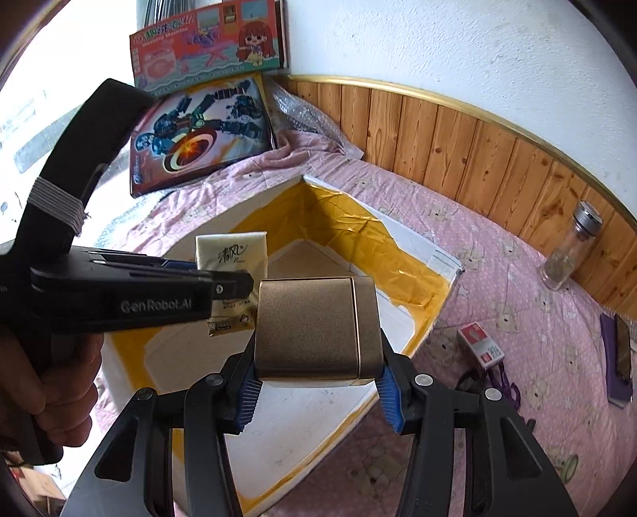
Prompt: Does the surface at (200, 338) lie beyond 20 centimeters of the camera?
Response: Yes

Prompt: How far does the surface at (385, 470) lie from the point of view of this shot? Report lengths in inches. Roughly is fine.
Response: 7 inches

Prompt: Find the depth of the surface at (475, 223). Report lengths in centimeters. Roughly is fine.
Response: 44 centimeters

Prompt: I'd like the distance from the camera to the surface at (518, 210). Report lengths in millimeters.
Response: 391 millimeters

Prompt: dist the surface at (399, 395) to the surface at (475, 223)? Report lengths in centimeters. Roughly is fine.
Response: 50 centimeters

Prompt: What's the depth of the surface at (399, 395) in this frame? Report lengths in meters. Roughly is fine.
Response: 0.07 meters

